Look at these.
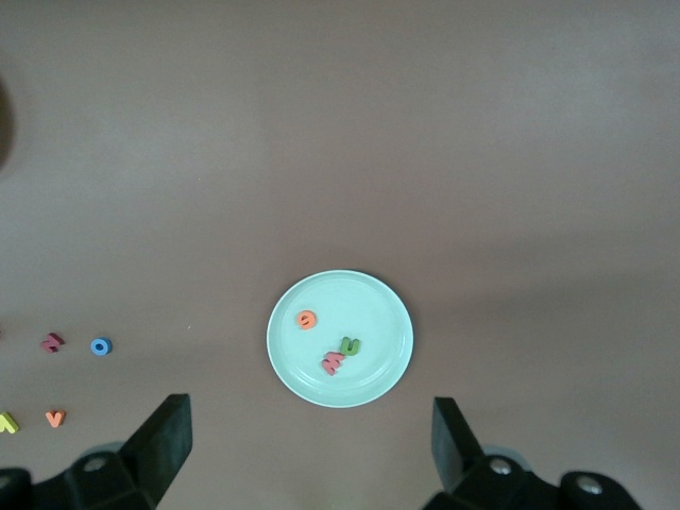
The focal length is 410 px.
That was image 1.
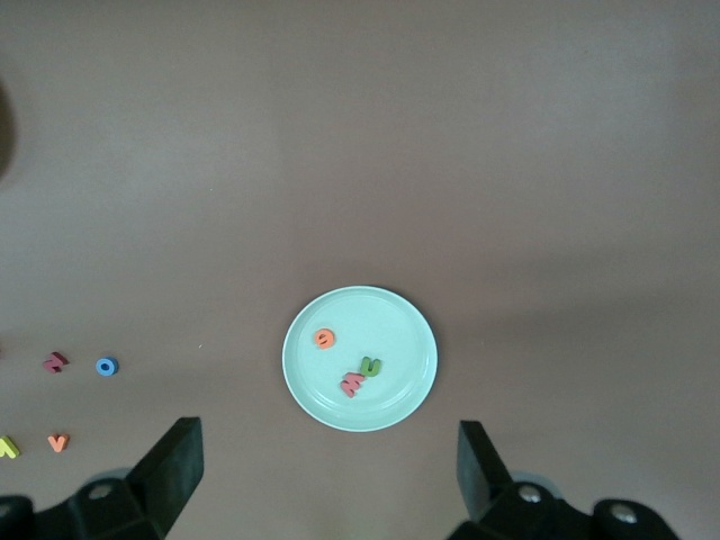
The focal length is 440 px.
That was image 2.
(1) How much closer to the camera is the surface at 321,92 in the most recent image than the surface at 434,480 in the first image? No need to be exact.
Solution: 4 in
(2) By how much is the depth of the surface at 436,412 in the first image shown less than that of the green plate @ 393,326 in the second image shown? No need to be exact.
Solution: 17 in
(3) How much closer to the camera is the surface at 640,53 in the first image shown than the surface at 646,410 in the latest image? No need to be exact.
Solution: 3 in
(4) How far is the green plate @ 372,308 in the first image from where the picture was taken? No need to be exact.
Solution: ~22 in
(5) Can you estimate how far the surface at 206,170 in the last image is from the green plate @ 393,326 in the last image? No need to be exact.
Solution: ~12 in
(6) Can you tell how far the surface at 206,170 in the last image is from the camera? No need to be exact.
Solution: ~21 in
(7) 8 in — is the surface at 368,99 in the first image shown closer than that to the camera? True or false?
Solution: false
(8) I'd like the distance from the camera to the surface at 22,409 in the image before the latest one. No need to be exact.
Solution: ~24 in
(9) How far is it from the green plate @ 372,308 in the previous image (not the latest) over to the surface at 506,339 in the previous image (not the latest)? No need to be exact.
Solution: ~8 in
